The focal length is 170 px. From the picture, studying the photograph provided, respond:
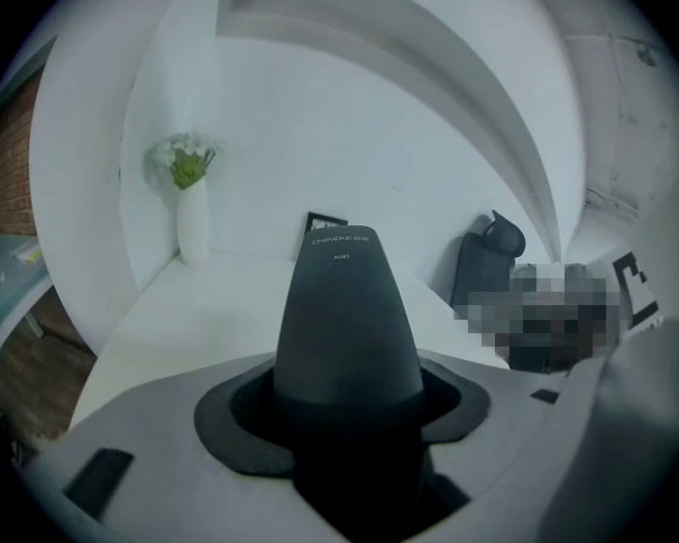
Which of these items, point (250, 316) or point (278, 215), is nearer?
point (250, 316)

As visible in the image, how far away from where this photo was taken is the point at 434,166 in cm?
45.5

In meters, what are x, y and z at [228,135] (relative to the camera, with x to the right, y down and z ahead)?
(-0.251, -0.302, 0.276)

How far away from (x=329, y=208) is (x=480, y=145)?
66.2cm

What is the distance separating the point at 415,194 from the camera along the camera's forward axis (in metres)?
0.491

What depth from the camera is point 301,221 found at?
0.436 metres

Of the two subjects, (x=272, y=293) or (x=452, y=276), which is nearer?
(x=272, y=293)

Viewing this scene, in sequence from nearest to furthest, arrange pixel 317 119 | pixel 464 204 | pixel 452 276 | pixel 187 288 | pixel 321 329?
pixel 321 329 < pixel 187 288 < pixel 317 119 < pixel 464 204 < pixel 452 276

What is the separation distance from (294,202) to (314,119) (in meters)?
0.210

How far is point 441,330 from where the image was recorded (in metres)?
0.381

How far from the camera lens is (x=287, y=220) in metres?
0.423

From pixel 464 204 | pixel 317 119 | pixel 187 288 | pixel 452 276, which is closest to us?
pixel 187 288

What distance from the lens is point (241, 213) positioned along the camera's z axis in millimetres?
377

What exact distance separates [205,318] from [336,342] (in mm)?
282

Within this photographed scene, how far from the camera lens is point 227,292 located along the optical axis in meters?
0.305

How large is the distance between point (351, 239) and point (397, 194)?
45.5 centimetres

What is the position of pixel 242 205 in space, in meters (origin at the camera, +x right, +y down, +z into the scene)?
(-0.237, -0.160, 0.369)

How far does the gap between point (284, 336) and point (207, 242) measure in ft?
1.300

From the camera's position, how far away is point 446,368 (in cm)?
7.0

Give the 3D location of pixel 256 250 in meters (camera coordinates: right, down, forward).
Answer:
(-0.227, -0.056, 0.437)

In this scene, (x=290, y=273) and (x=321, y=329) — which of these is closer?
(x=321, y=329)

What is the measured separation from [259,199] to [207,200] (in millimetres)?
122

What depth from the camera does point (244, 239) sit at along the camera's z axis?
411mm
